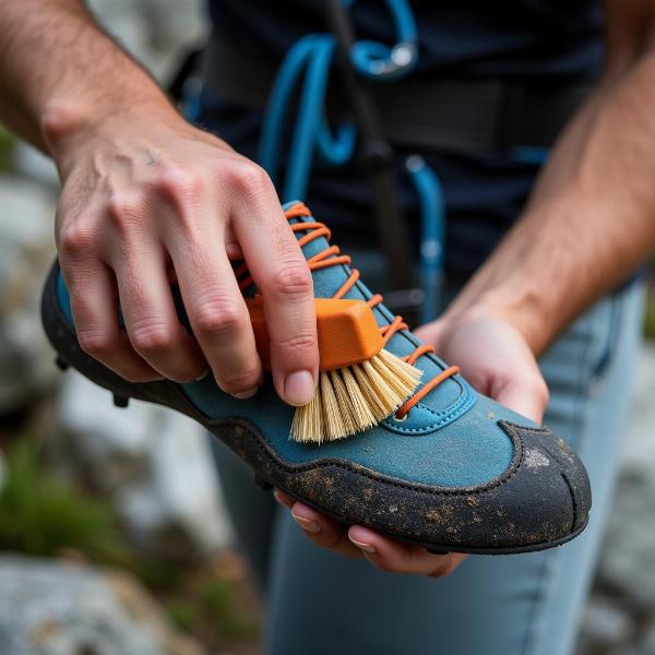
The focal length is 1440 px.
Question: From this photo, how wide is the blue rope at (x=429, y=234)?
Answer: 1.4 centimetres

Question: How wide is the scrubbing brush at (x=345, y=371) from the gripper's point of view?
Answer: 5.2 centimetres

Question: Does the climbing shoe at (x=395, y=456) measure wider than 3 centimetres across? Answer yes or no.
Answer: Yes

